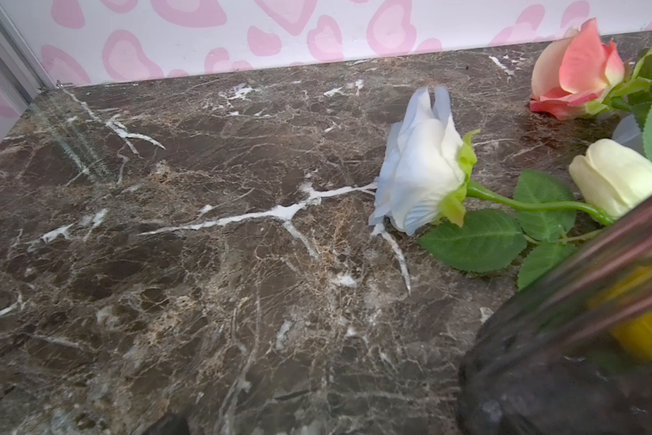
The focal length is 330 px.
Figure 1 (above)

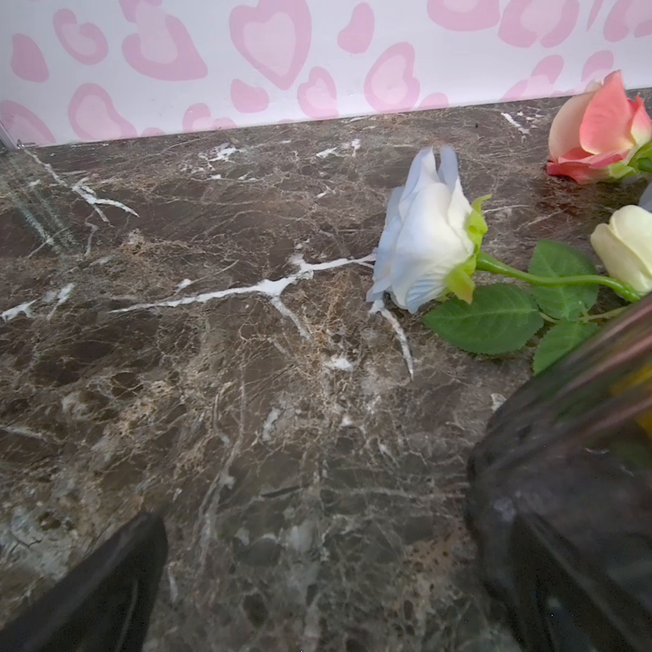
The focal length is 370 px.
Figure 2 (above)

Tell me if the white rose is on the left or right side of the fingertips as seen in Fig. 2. Right.
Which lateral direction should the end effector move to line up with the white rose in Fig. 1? Right.
